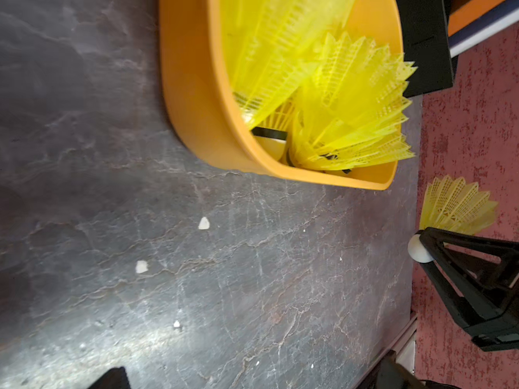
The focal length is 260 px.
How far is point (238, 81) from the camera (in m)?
0.119
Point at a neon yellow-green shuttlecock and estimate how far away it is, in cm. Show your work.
Position in the image: (458, 208)
Endpoints: (456, 231), (463, 178)
Apparent span = √((463 - 456)² + (231 - 178)²) = 53 px
Real span ≈ 4.9 cm
Distance from the camera = focal length × real span / apparent span = 260 × 4.9 / 53 = 24.0 cm
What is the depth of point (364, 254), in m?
0.397
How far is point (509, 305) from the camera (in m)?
0.193
